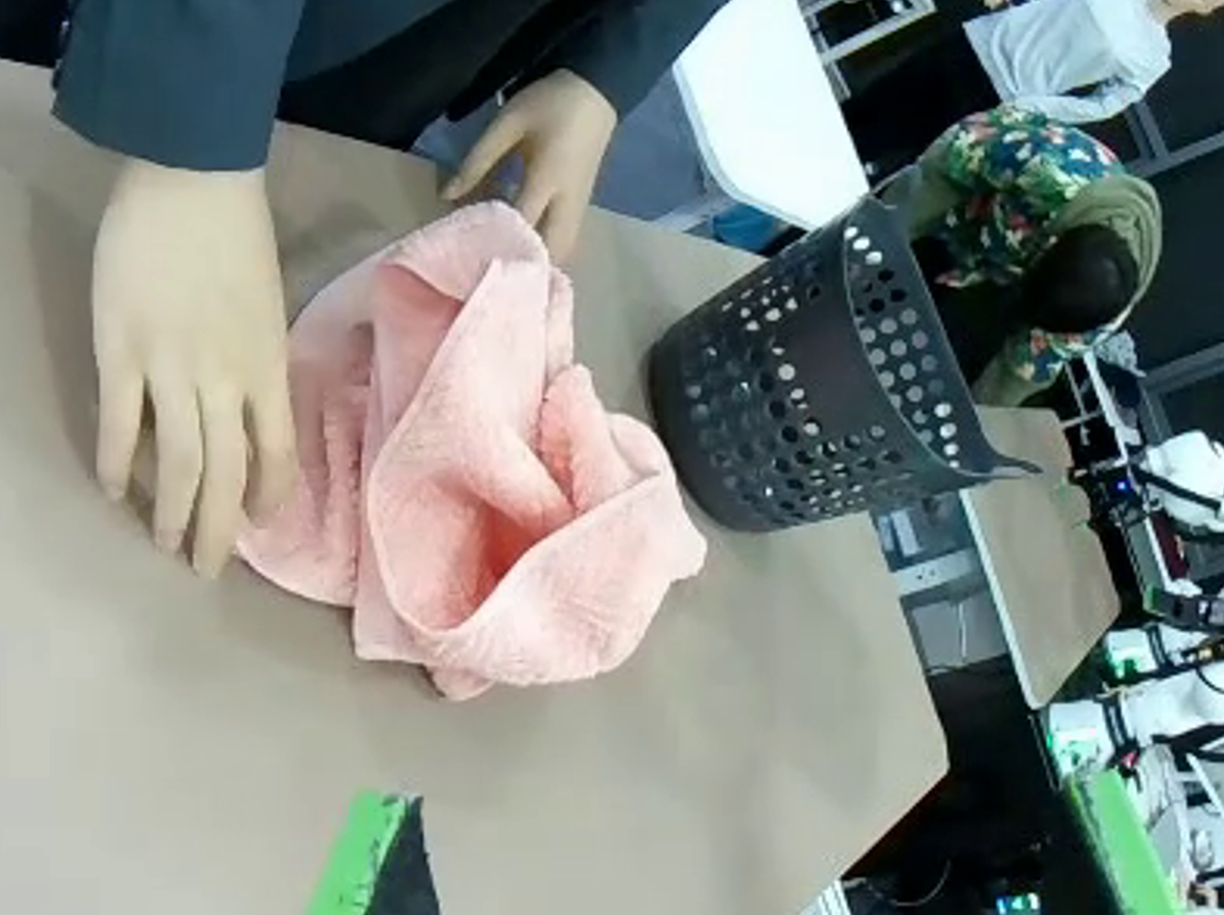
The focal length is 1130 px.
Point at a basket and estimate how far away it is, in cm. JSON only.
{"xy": [805, 393], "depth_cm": 80.8}
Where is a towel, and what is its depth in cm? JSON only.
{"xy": [502, 527], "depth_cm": 57.4}
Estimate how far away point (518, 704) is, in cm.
64.1
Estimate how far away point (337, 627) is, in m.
0.539
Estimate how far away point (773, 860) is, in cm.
82.4
